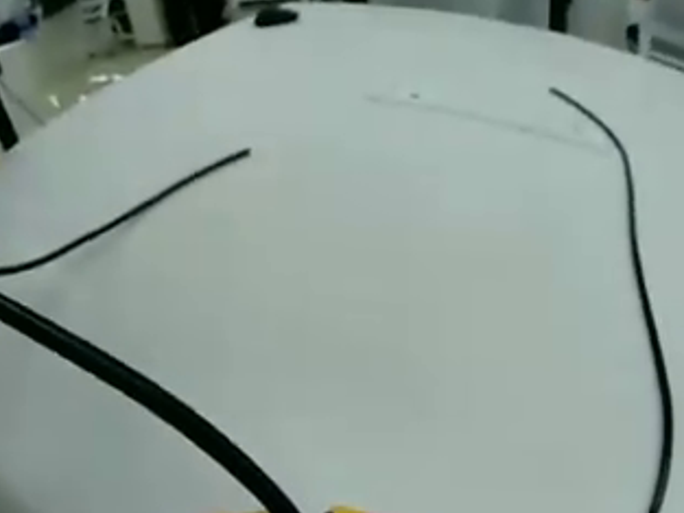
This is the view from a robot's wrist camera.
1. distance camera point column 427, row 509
191 millimetres
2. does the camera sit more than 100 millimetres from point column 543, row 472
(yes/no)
Yes
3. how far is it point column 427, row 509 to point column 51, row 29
5862 millimetres
